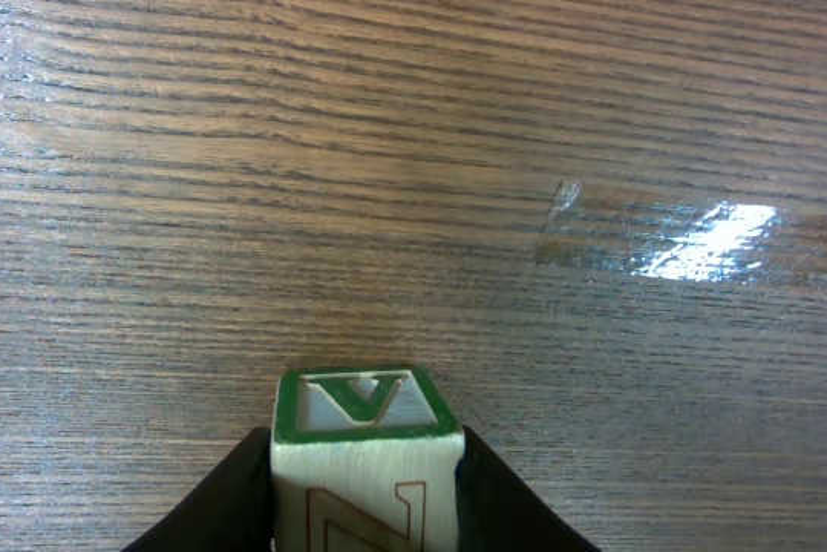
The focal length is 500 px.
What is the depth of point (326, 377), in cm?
9.8
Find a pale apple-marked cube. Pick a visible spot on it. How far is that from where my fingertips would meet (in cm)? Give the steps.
Where the fingertips would meet: at (362, 453), depth ≈ 9.5 cm
Pale apple-marked cube: at (366, 451), depth ≈ 7.5 cm
Forward = object depth - fingertip depth = 7.5 - 9.5 = -2.0 cm
Right of the fingertips ≈ 0.1 cm
Down from the fingertips ≈ -0.7 cm
Total distance = sqrt(forward^2 + right^2 + down^2) = sqrt((-2.0)^2 + 0.1^2 + (-0.7)^2) = 2.1 cm
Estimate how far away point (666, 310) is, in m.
0.111
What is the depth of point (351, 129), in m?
0.096
